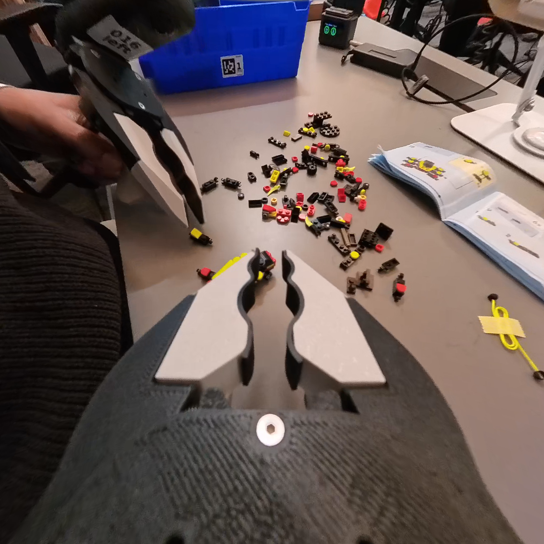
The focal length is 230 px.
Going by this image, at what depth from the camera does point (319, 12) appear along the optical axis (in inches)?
25.46

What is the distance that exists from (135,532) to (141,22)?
0.283 meters

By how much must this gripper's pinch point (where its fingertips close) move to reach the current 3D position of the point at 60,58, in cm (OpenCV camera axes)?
(-75.9, -75.4, 66.8)

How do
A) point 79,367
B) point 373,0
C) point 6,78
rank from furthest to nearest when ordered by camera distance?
point 373,0
point 6,78
point 79,367

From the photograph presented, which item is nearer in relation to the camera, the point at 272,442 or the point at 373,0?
the point at 272,442

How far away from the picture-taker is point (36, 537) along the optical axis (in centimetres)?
3.9

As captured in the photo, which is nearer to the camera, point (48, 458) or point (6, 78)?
point (48, 458)

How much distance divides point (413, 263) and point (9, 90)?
40.7cm

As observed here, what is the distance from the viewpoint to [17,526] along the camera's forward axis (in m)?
0.114

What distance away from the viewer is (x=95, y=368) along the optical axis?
6.31 inches

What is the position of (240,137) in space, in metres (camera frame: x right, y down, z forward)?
(-0.048, -0.205, 0.348)

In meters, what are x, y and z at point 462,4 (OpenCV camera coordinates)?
(1.176, -1.653, 1.410)

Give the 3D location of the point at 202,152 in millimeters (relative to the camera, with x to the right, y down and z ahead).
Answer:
(-100, -171, 326)

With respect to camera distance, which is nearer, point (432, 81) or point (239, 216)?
point (239, 216)

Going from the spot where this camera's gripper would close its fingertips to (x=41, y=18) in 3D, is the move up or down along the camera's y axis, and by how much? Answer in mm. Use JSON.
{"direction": "up", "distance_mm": 694}

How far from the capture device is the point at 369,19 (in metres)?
0.663

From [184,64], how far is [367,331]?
0.510 m

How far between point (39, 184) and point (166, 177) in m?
1.338

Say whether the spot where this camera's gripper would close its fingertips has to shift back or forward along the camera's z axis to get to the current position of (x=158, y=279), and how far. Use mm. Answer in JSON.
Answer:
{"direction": "forward", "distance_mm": 68}

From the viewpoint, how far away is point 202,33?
357mm

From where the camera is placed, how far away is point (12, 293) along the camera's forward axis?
0.139m

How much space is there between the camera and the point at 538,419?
0.166 metres

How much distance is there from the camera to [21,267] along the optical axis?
145 millimetres

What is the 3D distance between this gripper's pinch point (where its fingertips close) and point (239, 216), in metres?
0.129

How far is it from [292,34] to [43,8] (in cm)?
77.2

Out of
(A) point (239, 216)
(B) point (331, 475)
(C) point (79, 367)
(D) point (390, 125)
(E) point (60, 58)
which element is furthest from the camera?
(E) point (60, 58)

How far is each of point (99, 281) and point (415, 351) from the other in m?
0.263
